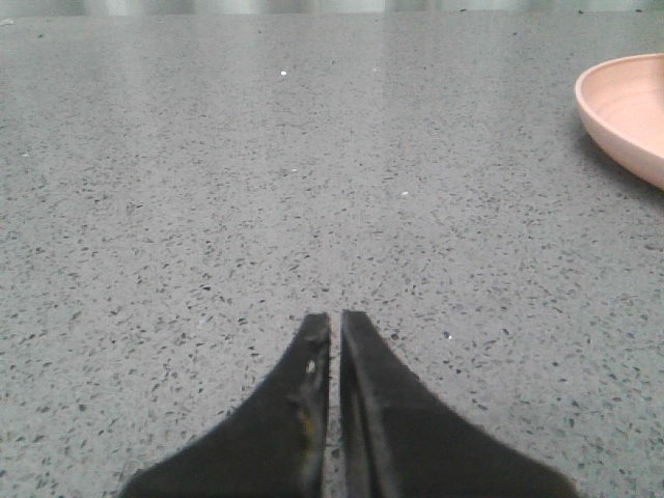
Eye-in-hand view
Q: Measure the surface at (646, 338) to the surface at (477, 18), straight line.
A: Roughly 45.7 cm.
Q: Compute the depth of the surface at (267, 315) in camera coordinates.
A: That's 18.6 cm.
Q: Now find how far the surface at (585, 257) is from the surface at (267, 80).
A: They're about 27.4 cm apart.
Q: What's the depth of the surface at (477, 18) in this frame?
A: 54.7 cm, roughly.
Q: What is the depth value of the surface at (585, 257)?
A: About 21.0 cm.
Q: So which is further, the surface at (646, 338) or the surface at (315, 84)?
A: That would be the surface at (315, 84).
